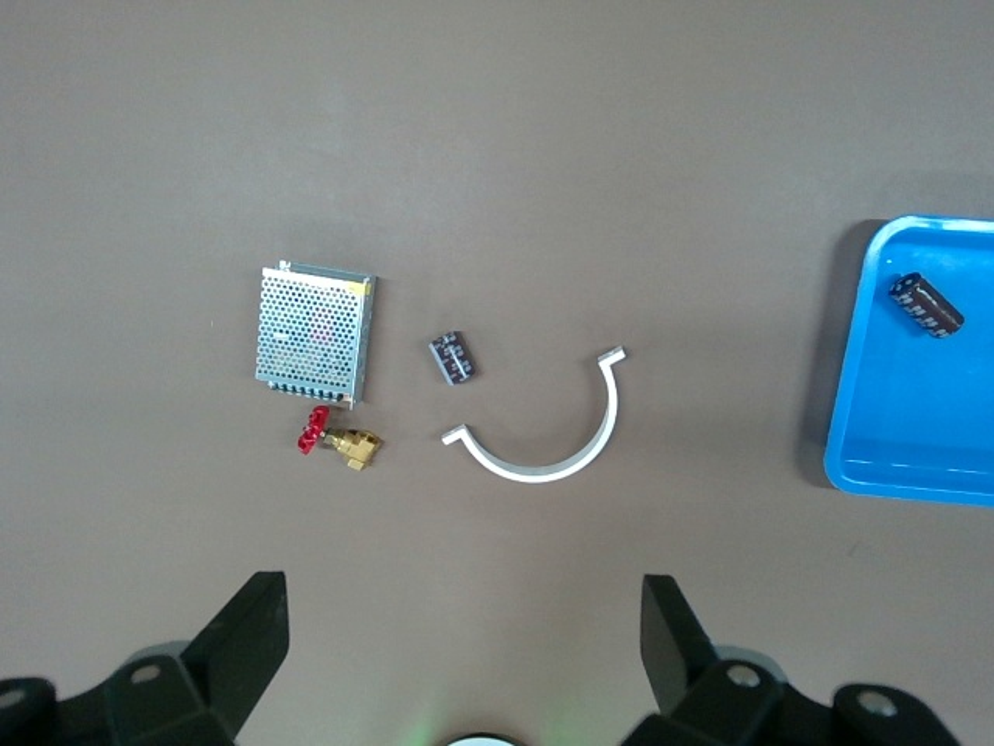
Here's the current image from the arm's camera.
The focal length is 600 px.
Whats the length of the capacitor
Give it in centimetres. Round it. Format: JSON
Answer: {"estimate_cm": 7}
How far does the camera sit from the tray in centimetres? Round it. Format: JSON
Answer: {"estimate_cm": 60}
